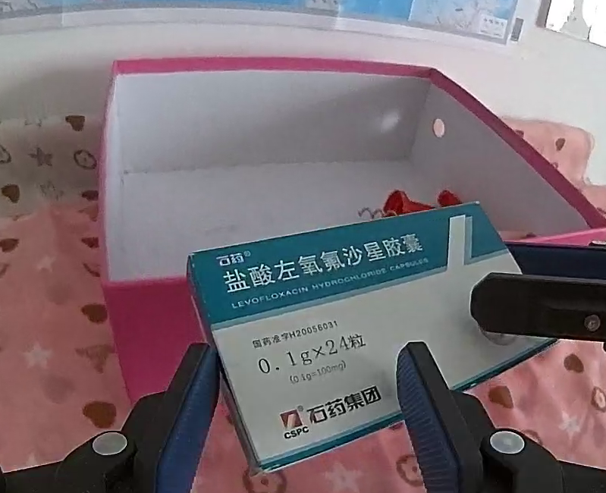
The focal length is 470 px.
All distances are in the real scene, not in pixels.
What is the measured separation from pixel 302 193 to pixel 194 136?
105 millimetres

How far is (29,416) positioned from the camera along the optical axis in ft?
0.69

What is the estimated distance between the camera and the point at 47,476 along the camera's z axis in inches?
2.75

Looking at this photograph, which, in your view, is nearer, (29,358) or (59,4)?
(29,358)

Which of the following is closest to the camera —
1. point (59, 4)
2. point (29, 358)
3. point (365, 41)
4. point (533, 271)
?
point (533, 271)

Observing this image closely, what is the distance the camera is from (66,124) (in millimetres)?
352

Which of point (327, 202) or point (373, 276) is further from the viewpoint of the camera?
point (327, 202)

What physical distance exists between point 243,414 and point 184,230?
9.87 inches

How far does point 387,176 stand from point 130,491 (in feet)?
1.34

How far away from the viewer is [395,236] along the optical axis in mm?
154

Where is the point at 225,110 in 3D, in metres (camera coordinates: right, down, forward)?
(-0.065, -0.114, 0.379)

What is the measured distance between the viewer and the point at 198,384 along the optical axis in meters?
0.10

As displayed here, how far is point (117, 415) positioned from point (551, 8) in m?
0.57

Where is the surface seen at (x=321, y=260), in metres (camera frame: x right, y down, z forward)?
(0.006, 0.004, 0.141)

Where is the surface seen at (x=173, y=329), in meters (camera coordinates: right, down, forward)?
(-0.053, 0.034, 0.184)

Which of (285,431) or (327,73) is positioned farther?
(327,73)

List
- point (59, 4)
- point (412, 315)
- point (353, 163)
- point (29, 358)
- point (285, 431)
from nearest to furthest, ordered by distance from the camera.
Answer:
point (285, 431)
point (412, 315)
point (29, 358)
point (59, 4)
point (353, 163)

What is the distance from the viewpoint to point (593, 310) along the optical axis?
0.11 m

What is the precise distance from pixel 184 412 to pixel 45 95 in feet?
1.21

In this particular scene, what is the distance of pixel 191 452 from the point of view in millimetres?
91

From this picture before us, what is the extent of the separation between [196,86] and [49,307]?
20.4 cm

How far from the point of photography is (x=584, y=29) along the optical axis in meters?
0.46

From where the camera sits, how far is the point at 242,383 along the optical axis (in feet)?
0.38
